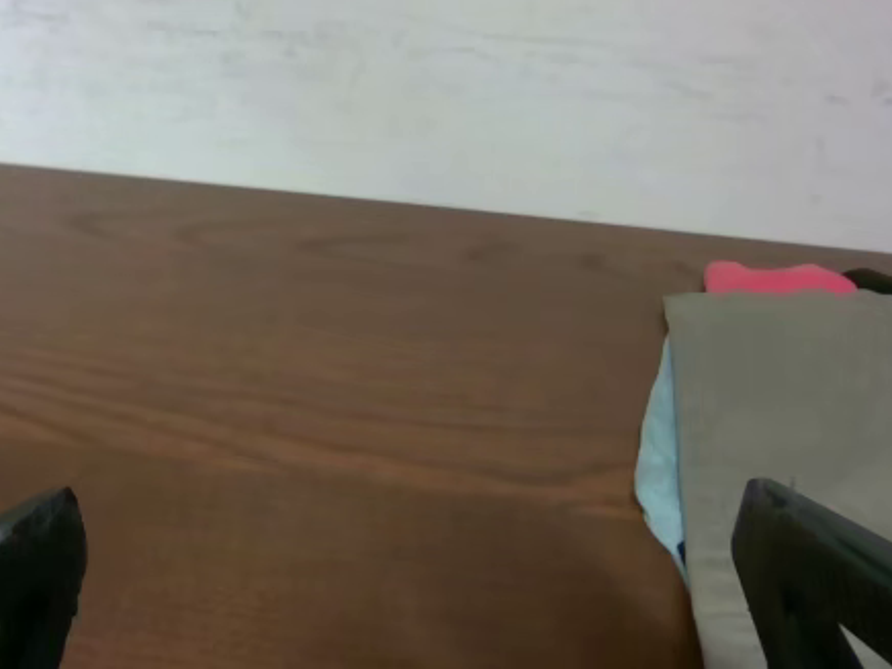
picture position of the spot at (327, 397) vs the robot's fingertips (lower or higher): higher
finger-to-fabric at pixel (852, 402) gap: 37.0 cm
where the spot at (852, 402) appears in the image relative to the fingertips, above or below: above
